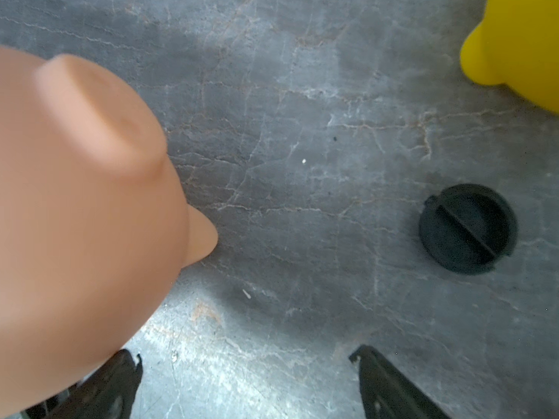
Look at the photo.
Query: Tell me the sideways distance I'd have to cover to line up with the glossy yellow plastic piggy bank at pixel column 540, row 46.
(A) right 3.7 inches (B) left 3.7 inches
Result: (A)
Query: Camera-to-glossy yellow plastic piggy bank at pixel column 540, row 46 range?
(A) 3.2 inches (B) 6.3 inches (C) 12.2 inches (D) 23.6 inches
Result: (A)
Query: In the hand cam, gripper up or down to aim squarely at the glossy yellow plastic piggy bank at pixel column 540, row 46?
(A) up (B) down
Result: (A)
